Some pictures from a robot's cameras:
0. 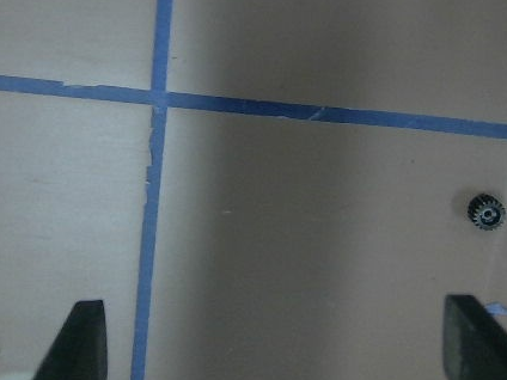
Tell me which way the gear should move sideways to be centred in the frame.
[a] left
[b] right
[a] left
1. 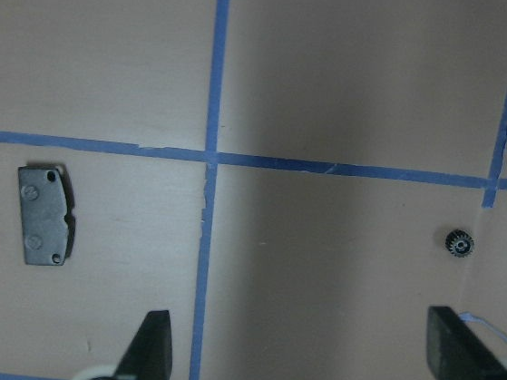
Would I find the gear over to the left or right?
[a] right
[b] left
[a] right
